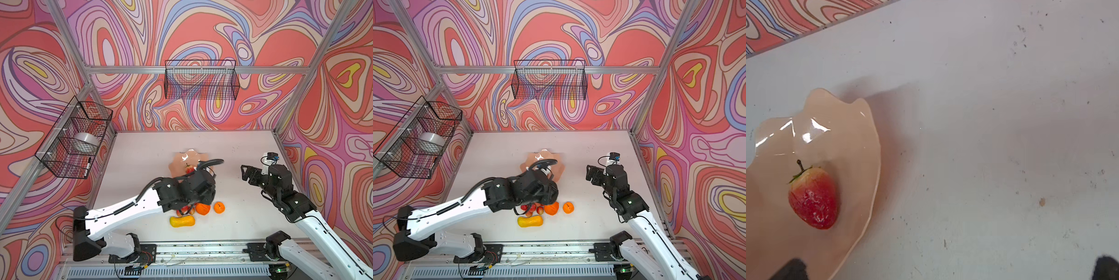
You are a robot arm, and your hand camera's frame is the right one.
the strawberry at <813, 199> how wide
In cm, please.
6.2 cm.

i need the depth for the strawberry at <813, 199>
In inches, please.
14.6 in.

